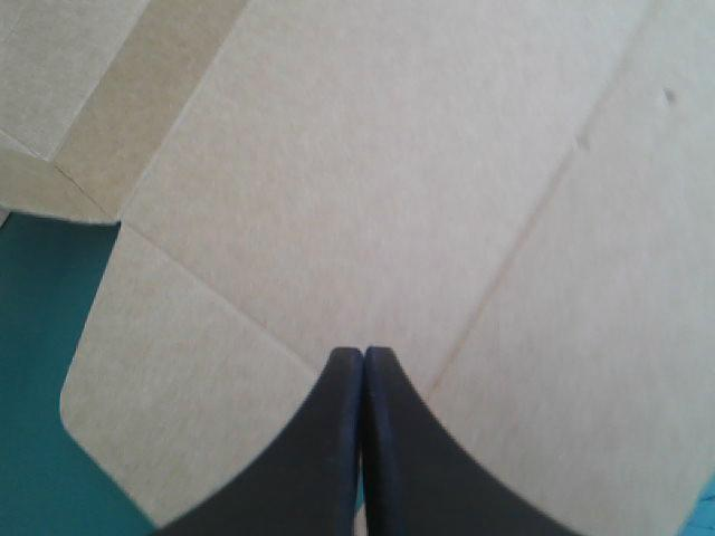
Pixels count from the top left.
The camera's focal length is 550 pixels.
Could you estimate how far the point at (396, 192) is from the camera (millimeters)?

That's 262 mm.

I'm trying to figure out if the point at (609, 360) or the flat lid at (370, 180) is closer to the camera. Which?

Pretty sure it's the point at (609, 360).

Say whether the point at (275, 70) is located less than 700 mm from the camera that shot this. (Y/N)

Y

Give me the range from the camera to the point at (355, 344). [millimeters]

The point at (355, 344) sits about 247 mm away.

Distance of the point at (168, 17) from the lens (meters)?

0.334 m.

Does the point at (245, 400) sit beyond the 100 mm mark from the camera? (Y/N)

Y

